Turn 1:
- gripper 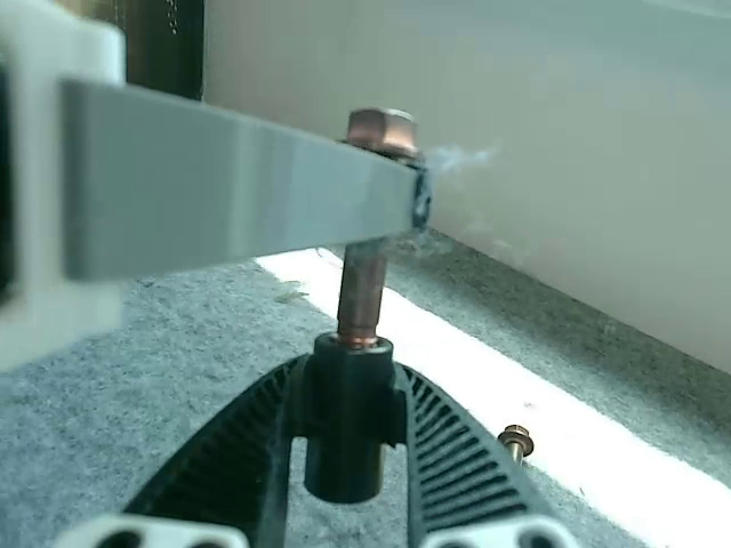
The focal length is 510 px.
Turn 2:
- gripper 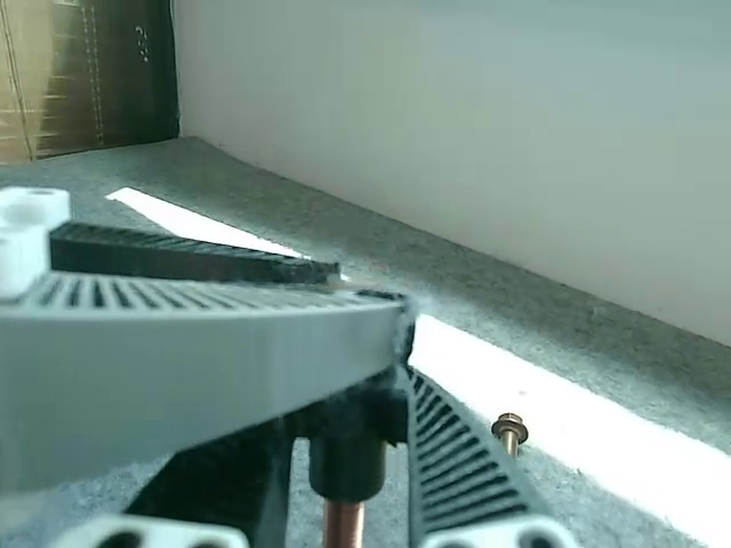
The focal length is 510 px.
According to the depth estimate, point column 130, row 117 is 0.707 m from the camera.
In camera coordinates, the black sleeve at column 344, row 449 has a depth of 0.109 m.
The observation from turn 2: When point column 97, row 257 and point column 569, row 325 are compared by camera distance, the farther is point column 569, row 325.
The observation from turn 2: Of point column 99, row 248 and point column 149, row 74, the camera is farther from point column 149, row 74.
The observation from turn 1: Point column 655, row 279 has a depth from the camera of 0.434 m.
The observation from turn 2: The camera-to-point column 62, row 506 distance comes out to 0.232 m.
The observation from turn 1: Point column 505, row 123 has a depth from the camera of 0.476 m.
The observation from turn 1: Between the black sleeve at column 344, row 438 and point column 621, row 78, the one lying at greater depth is point column 621, row 78.
